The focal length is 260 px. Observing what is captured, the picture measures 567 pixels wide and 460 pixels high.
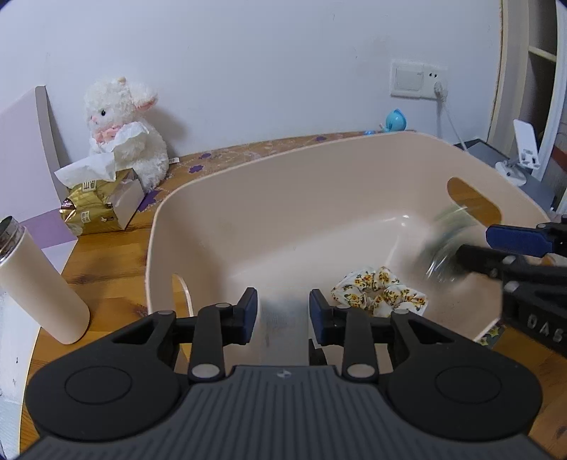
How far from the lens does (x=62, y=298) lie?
202mm

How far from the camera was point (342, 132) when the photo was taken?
56.4cm

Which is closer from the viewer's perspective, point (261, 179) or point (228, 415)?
point (228, 415)

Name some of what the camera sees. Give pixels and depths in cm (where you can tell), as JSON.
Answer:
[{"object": "floral scrunchie", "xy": [379, 290], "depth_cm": 21.8}, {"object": "cream bottle", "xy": [35, 280]}]

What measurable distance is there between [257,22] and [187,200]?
40.6cm

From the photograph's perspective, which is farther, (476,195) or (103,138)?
(103,138)

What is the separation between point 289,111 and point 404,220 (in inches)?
13.59

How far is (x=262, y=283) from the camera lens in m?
0.266

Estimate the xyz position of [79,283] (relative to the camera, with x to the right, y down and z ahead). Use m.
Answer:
(-0.286, 0.073, 0.284)

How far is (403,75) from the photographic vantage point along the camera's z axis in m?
0.481

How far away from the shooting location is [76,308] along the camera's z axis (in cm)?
22.1

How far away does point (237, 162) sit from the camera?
1.589 ft

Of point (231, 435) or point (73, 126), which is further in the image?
point (73, 126)

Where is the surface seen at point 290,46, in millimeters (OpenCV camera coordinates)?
(11, -360, 424)

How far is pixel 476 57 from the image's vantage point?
44.5 cm

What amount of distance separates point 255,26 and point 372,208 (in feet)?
1.316

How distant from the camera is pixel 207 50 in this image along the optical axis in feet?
1.324

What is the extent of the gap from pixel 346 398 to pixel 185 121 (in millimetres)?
561
